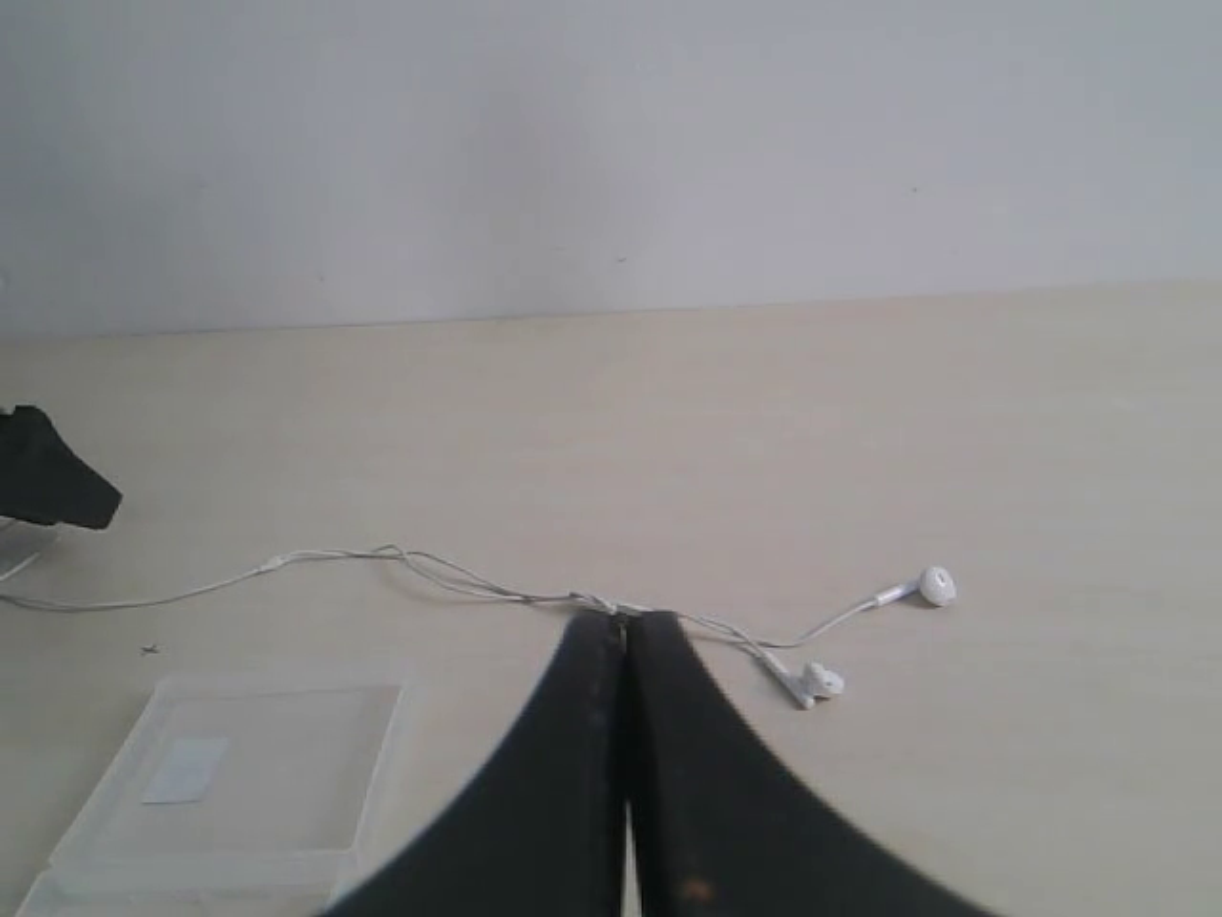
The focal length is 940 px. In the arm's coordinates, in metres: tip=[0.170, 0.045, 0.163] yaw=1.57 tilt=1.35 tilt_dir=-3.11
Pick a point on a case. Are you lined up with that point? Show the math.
Case: pixel (249, 774)
Going straight down, the gripper lands: below the image
Offset right in the image ≈ -0.161 m
Offset up in the image ≈ 0.153 m
Image right, in the arm's axes = (cos(yaw), sin(yaw)) = (cos(1.57), sin(1.57)) = (0.001, 1.000)
Image up, in the arm's axes = (-sin(yaw), cos(yaw)) = (-1.000, 0.001)
Move = offset right · image right + offset up · image up = -0.161 · (0.001, 1.000) + 0.153 · (-1.000, 0.001) = (-0.153, -0.161) m
Target = tip + move = (0.170, 0.045) + (-0.153, -0.161) = (0.017, -0.116) m
Length of the move = √((-0.153)² + (-0.161)²) = 0.222 m
Lined up (within 0.02 m)? 0.222 ≥ 0.02, so no
